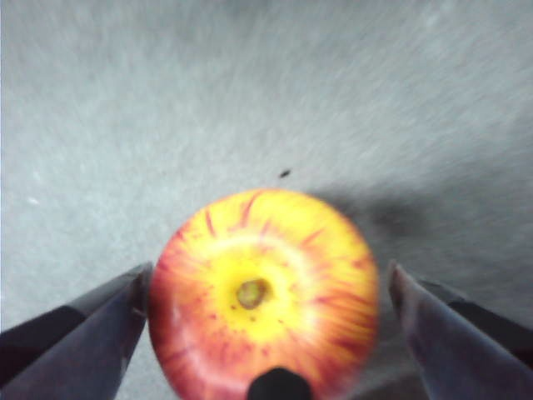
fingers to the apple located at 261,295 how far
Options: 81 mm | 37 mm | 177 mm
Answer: 37 mm
